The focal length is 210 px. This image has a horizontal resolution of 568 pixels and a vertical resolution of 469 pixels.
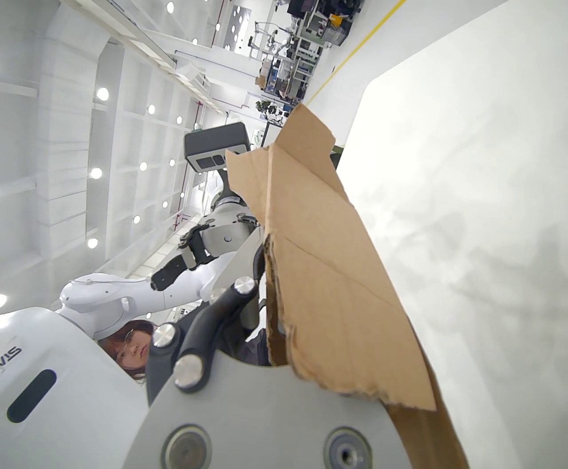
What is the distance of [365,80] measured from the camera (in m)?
1.928

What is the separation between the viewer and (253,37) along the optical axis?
4.989m

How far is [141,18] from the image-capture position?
364.9 centimetres

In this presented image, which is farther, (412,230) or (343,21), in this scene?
(343,21)

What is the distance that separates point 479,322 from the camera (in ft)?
0.611

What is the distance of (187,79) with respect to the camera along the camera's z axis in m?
4.963

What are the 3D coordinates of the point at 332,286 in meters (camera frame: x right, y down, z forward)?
(0.019, 0.020, 0.070)

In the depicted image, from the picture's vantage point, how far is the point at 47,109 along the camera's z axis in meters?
3.009

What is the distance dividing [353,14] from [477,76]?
3827 millimetres

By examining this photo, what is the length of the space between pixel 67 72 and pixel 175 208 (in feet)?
14.232

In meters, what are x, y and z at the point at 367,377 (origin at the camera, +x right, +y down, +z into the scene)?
(0.026, 0.043, 0.057)

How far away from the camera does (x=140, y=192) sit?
556.0 cm

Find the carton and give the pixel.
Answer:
(320, 275)

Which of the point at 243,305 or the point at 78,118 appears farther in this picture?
the point at 78,118

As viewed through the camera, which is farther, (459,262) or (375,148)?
(375,148)

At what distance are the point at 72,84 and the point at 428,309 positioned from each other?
206.80 inches

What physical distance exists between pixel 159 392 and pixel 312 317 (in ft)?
0.149

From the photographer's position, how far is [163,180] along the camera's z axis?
6.291 metres
